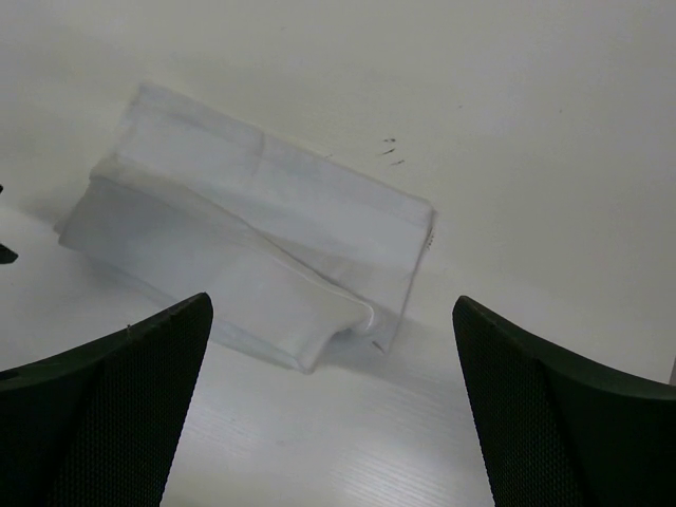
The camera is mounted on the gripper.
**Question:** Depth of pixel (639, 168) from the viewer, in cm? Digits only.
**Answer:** 37.4

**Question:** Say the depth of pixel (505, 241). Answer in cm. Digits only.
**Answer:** 37.3

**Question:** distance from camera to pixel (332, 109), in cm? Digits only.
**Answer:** 39.5

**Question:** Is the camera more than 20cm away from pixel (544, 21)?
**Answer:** yes

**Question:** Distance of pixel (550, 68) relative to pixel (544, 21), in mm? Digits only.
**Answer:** 48

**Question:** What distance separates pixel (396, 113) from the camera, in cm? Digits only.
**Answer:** 39.2

